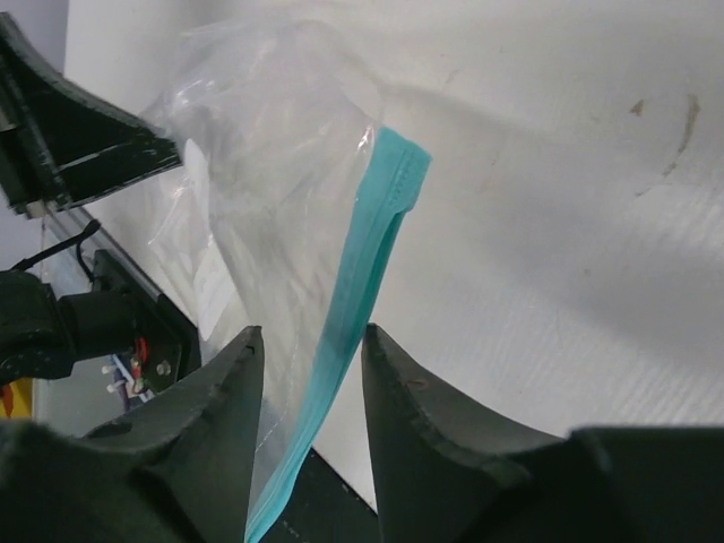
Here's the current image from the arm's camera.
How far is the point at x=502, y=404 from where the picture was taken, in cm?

22.2 centimetres.

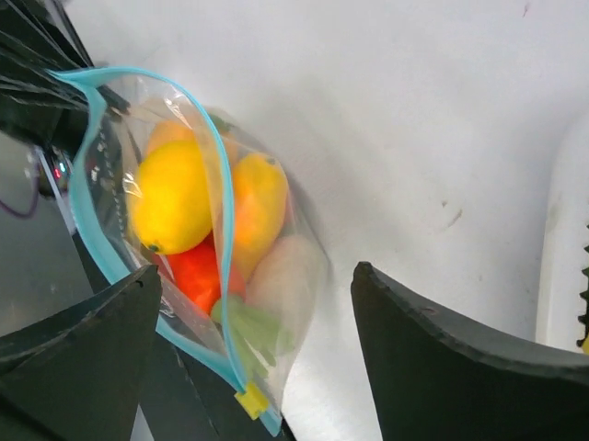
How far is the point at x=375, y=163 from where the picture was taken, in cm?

40.7 centimetres.

